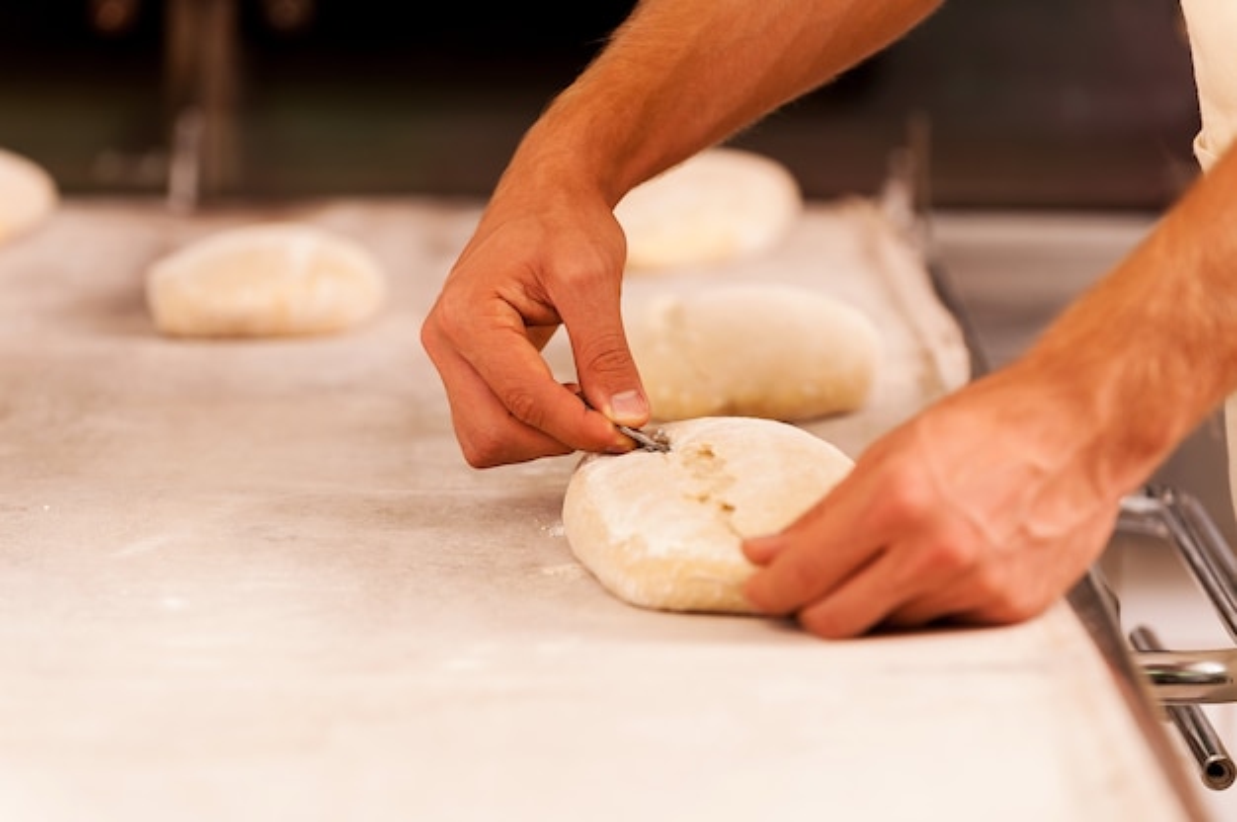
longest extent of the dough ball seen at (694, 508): 0.4 ft
